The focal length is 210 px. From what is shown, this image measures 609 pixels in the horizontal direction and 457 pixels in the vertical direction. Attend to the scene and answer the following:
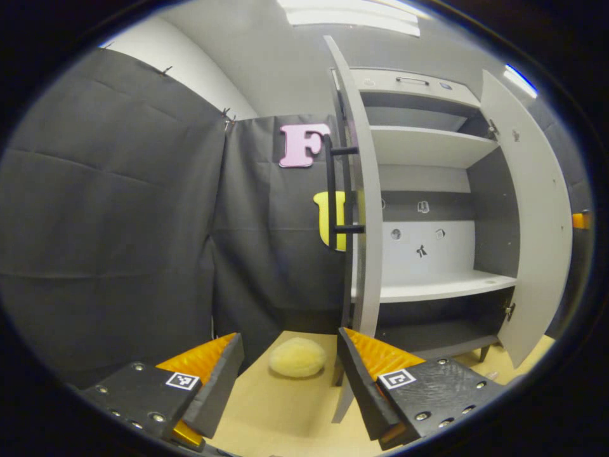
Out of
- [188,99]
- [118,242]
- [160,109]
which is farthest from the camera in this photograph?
[188,99]

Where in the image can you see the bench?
(289,412)

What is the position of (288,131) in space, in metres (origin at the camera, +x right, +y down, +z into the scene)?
(-0.078, -0.633, 1.038)

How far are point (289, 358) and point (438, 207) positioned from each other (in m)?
0.76

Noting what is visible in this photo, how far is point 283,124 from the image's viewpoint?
1072 mm

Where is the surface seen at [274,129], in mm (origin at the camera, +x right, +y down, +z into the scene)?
(-166, -667, 1058)

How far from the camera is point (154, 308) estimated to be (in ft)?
1.82

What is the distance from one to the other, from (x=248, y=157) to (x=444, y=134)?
942 mm

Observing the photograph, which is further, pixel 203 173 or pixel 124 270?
pixel 203 173

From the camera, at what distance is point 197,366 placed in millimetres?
78

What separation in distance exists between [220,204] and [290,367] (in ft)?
2.89

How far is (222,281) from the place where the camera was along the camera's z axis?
2.923 ft

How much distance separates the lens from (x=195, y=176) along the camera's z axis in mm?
868

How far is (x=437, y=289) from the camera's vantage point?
43.5 cm

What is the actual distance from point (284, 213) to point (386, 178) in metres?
0.48

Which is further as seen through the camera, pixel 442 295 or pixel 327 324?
pixel 327 324

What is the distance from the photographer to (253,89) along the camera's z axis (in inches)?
82.54

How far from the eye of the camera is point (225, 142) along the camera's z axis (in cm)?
107.1
